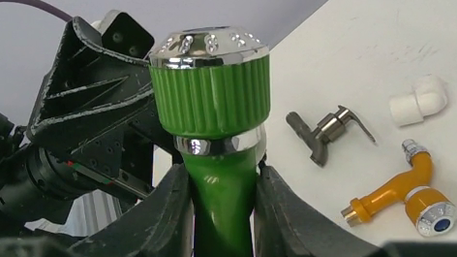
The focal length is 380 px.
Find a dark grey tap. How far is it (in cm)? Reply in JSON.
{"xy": [329, 132], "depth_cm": 47.5}
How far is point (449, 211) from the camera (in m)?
0.326
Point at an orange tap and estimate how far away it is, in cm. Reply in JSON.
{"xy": [398, 194], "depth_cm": 37.1}
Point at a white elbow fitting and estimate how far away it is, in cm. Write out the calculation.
Position in the image: (420, 100)
Edge pixels: (392, 116), (445, 86)
Span in the image = √((445 − 392)² + (116 − 86)²) = 61 px
Actual span ≈ 6.6 cm
Distance from the camera = focal length × actual span ÷ span in the image = 380 × 6.6 ÷ 61 = 41.1 cm
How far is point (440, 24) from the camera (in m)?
0.514
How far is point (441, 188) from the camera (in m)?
0.372
